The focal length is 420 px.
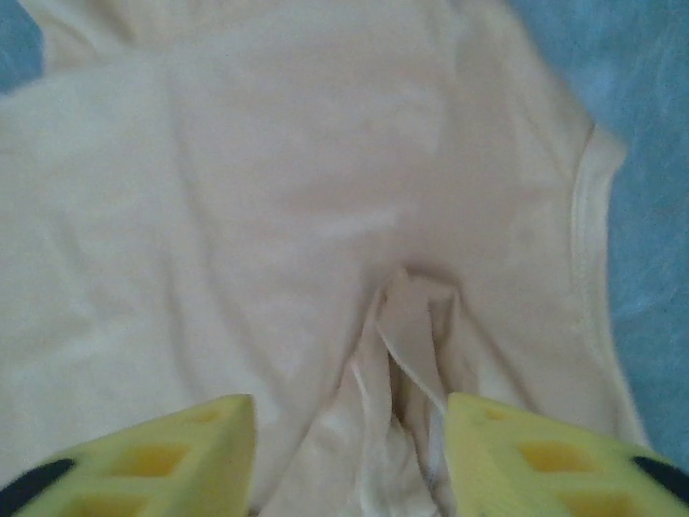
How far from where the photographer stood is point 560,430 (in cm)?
7.2

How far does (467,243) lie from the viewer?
0.18 m

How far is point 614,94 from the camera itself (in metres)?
0.16

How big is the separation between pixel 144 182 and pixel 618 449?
0.694 ft

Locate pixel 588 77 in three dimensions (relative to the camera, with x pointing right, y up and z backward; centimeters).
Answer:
(9.1, 6.8, -15.8)

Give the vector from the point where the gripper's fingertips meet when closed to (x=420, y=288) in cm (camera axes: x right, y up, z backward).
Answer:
(3.1, 2.1, -9.1)

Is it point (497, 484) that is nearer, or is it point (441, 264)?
point (497, 484)

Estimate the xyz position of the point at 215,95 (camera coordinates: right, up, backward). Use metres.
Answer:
(-0.061, 0.073, -0.192)

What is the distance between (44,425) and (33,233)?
114mm

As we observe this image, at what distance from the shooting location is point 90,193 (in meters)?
0.21

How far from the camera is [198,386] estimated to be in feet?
0.71

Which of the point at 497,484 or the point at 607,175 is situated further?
the point at 607,175

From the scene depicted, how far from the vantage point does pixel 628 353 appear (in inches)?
6.67

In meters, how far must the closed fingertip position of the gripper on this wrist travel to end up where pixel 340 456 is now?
0.13

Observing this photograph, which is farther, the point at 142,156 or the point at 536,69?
the point at 142,156

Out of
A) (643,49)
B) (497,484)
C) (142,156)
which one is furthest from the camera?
(142,156)

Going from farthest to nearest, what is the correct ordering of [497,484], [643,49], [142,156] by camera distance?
[142,156] > [643,49] > [497,484]

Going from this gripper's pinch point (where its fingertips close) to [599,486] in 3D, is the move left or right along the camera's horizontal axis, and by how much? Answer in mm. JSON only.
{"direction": "right", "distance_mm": 34}

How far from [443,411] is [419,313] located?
46 millimetres

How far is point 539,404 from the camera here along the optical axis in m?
0.18

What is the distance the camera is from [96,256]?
0.22m

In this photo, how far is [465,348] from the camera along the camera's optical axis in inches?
7.23

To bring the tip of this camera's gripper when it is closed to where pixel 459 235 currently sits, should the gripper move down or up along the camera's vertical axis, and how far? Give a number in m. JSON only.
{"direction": "up", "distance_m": 0.043}

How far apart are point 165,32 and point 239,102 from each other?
0.05m

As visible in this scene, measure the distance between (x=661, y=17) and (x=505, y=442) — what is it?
0.548 ft

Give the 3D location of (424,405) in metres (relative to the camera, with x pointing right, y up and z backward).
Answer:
(0.035, -0.069, -0.191)

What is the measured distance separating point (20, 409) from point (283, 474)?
166 mm
